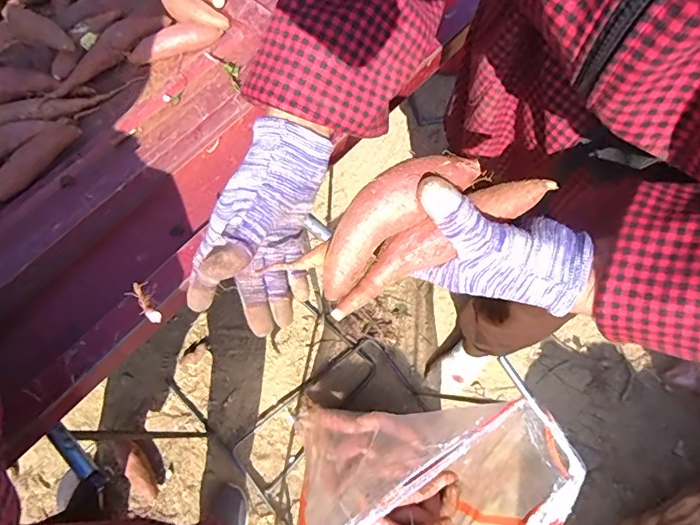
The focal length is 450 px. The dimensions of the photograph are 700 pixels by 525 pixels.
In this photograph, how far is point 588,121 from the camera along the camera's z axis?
1.250ft

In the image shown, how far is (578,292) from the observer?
29.2cm

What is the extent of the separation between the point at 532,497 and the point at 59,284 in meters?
0.674

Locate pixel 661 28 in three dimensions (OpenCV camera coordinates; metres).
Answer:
(0.128, -0.096, 0.190)

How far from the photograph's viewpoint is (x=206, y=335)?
1255mm

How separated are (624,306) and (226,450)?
1.081 meters

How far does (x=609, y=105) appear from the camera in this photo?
0.240 metres

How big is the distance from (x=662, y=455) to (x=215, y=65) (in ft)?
4.424

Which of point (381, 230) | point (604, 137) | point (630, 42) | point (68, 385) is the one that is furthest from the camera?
point (68, 385)

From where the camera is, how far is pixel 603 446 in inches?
44.94

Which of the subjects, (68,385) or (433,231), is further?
(68,385)

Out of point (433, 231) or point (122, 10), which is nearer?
point (433, 231)

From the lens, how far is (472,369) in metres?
1.177

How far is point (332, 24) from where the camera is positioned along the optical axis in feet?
0.963

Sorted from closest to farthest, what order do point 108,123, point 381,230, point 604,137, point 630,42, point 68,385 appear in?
point 630,42
point 381,230
point 604,137
point 68,385
point 108,123

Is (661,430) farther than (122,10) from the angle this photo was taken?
Yes

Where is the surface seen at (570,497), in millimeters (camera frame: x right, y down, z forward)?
(229, 246, 478)

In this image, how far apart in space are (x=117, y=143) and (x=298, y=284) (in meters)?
0.421

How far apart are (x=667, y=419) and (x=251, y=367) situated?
43.13 inches

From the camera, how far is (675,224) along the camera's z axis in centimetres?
27.5

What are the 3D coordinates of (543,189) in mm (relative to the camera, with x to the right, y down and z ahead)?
(135, -51, 319)

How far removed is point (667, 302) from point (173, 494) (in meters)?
1.208

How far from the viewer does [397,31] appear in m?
0.315
